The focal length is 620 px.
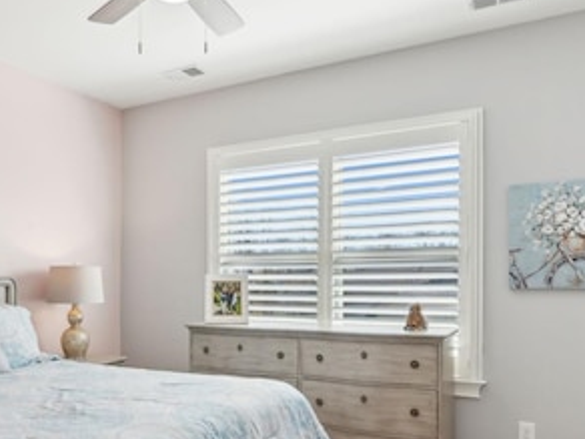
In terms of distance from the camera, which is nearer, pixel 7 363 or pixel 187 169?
pixel 7 363

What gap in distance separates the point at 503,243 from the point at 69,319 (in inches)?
110

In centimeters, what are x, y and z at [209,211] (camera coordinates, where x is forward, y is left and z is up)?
(461, 64, 5)

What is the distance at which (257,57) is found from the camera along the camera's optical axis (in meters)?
4.12

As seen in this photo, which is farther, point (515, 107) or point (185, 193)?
point (185, 193)

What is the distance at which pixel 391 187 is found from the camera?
13.2 ft

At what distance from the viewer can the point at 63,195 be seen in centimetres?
441

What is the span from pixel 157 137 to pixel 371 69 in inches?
69.1

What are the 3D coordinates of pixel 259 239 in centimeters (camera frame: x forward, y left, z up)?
(446, 25, -15)

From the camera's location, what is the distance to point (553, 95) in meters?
3.70

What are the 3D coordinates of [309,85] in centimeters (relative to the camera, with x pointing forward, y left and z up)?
(438, -9, 89)

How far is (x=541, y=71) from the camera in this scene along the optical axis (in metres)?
3.74

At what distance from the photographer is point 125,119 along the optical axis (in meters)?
5.08

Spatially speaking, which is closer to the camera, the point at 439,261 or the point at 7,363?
the point at 7,363

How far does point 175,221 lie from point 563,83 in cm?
271

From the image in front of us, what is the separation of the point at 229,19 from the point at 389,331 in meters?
1.93

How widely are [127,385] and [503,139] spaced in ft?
8.33

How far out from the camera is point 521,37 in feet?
12.5

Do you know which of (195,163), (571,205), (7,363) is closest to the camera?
(7,363)

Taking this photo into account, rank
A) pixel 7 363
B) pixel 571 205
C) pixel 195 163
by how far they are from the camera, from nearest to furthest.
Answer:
pixel 7 363 → pixel 571 205 → pixel 195 163

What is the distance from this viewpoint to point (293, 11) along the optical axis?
138 inches

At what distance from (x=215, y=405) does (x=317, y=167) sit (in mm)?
2362

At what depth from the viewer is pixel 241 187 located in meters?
4.55
